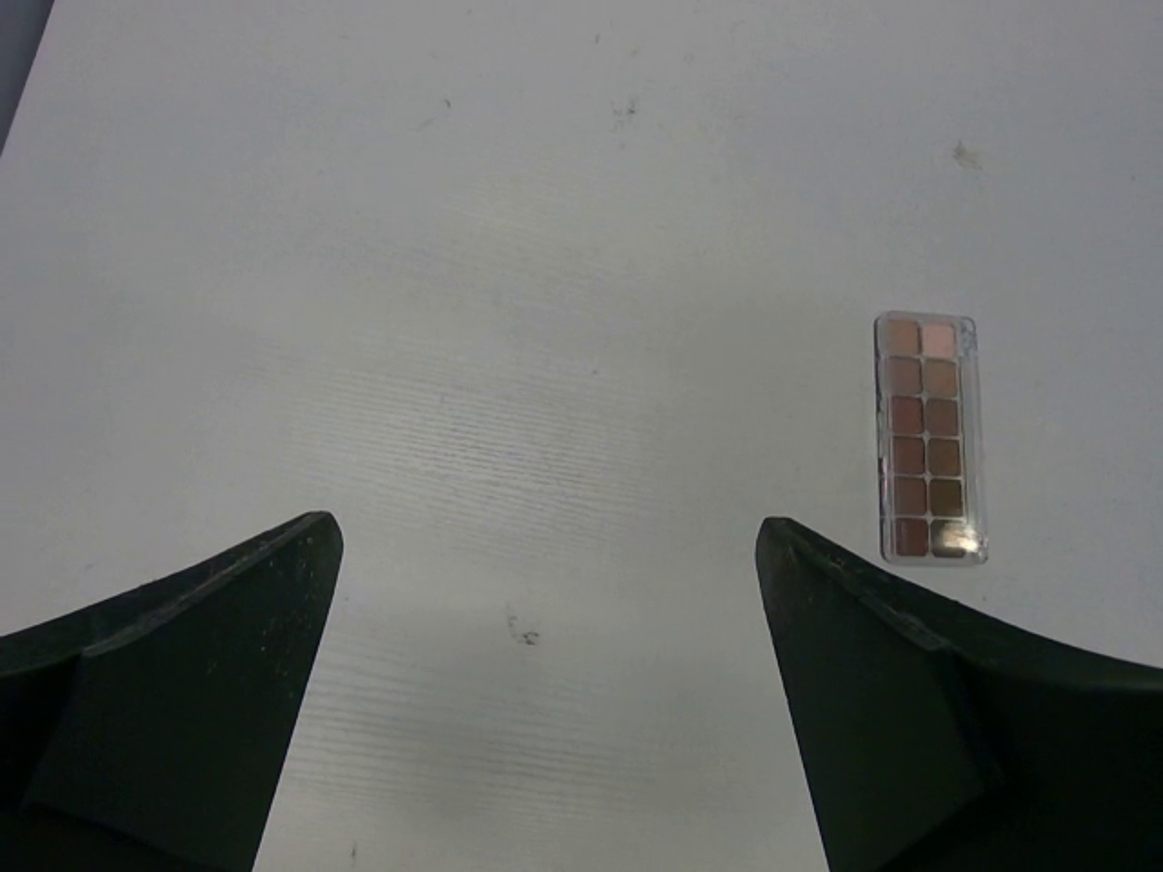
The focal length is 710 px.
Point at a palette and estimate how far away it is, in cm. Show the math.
Pixel: (927, 353)
Edges: (926, 315), (934, 564)
Span in the image = √((934 - 926)² + (564 - 315)²) = 249 px
Physical span ≈ 12.7 cm
Depth = focal length × physical span / span in the image = 710 × 12.7 / 249 = 36.2 cm
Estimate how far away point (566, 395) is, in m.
0.338
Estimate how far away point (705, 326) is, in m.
0.352
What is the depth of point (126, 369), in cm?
31.5
